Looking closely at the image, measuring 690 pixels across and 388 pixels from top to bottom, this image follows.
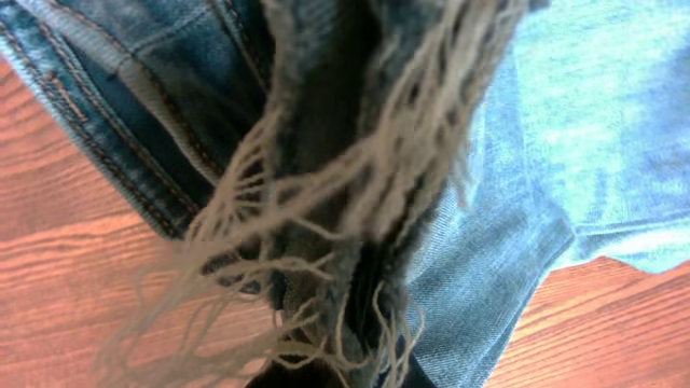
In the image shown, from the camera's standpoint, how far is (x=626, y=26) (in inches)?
8.28

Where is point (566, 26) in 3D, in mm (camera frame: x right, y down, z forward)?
(131, -101, 207)

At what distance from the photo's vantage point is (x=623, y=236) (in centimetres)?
25.8

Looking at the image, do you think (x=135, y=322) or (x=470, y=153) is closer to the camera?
(x=470, y=153)

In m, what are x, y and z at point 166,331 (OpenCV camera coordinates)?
(-0.138, 0.105, 0.267)

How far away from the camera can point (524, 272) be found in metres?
0.258

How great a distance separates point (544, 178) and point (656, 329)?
0.647 ft

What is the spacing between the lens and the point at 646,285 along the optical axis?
28.9 centimetres

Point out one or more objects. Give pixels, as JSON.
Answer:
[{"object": "jeans", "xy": [120, 120]}]

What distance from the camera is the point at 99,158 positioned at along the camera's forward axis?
0.711 feet

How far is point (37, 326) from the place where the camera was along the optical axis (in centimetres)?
25.7

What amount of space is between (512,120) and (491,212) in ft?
0.210

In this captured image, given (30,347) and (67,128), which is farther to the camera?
(30,347)

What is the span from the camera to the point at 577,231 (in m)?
0.257

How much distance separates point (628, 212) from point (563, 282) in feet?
0.234

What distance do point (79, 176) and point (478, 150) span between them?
10.24 inches

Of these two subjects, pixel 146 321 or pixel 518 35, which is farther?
pixel 146 321

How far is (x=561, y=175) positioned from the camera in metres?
0.242
